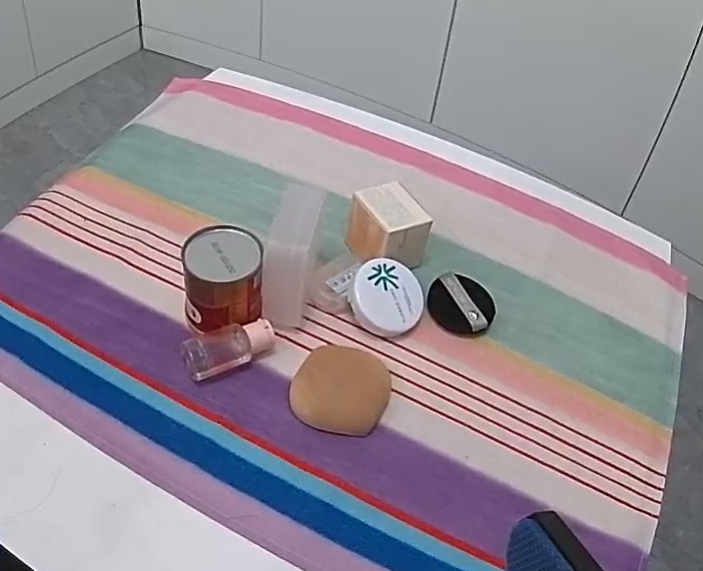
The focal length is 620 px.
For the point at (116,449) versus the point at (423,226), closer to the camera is the point at (116,449).
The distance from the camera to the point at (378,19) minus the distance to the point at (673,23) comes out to 31.5 cm.
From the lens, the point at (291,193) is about 41.8 cm away.
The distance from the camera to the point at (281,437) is 37.6 cm.
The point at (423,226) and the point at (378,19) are 94.2 cm apart.
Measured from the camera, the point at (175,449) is 35.8 cm away.
